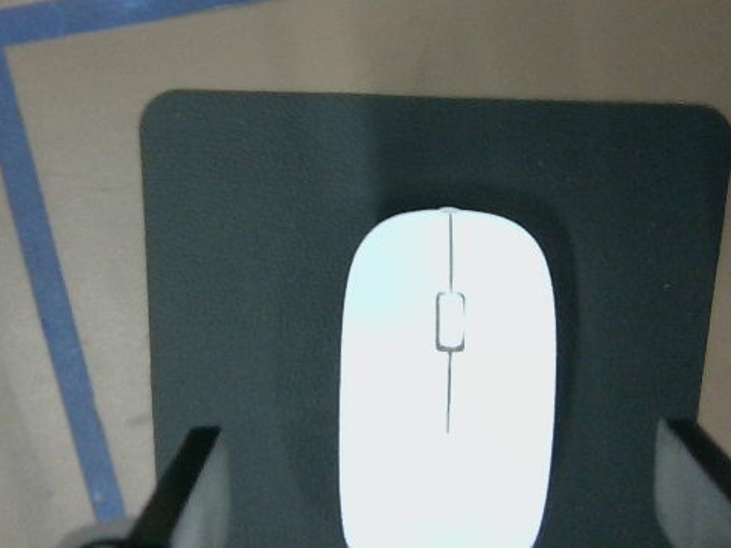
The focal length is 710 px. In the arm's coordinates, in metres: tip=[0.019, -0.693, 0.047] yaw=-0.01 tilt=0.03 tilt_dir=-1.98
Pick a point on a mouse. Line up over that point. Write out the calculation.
Mouse: pixel (448, 364)
Where the gripper would land: (430, 376)
Gap right in the image: about 0.005 m
Gap up in the image: about 0.003 m
Image right, in the arm's axes = (cos(yaw), sin(yaw)) = (cos(-0.01), sin(-0.01)) = (1.000, -0.010)
Image up, in the arm's axes = (-sin(yaw), cos(yaw)) = (0.010, 1.000)
Move = gap right * image right + gap up * image up = 0.005 * (1.000, -0.010) + 0.003 * (0.010, 1.000) = (0.005, 0.003) m
Target = tip + move = (0.019, -0.693) + (0.005, 0.003) = (0.024, -0.690) m
Distance to move = sqrt(0.005^2 + 0.003^2) = 0.006 m
Lined up before moving (within 0.02 m)? 0.006 < 0.02, so yes
